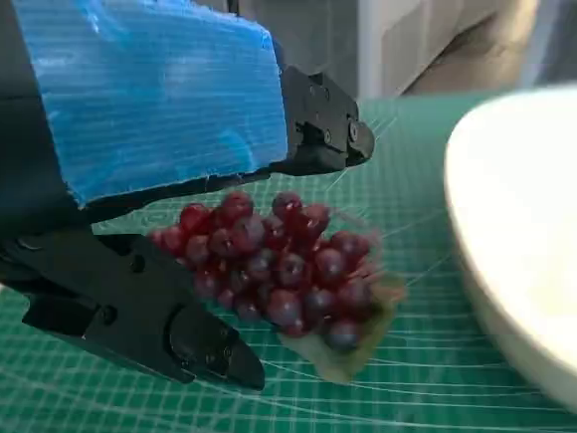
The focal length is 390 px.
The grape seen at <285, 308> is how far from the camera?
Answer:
18.6 centimetres.
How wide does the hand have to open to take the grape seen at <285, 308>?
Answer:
1.6 centimetres.
